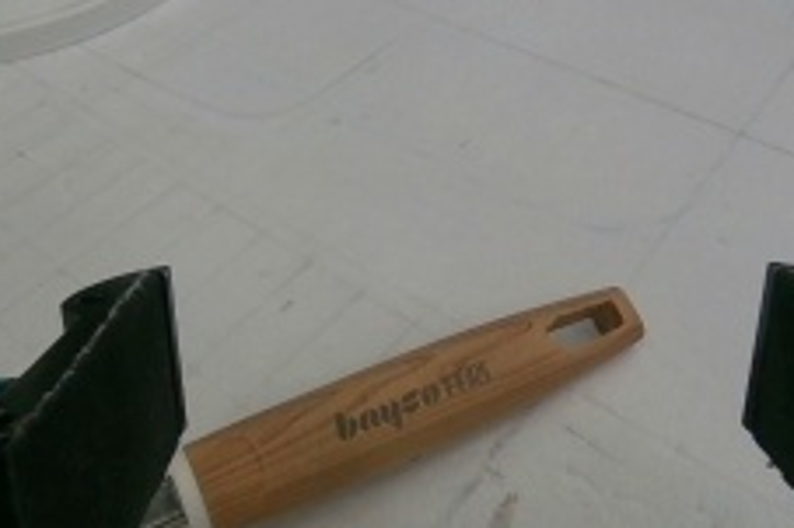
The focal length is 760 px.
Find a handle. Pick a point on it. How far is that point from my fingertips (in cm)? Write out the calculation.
Where the fingertips would meet: at (443, 323), depth ≈ 11.2 cm
Handle: at (414, 403), depth ≈ 17.0 cm
Forward = object depth - fingertip depth = 17.0 - 11.2 = 5.8 cm
Right of the fingertips ≈ -0.2 cm
Down from the fingertips ≈ 2.1 cm
Distance = sqrt(forward^2 + right^2 + down^2) = sqrt(5.8^2 + (-0.2)^2 + 2.1^2) = 6.2 cm
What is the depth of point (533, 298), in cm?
21.2
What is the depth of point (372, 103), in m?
0.274
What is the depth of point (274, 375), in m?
0.198
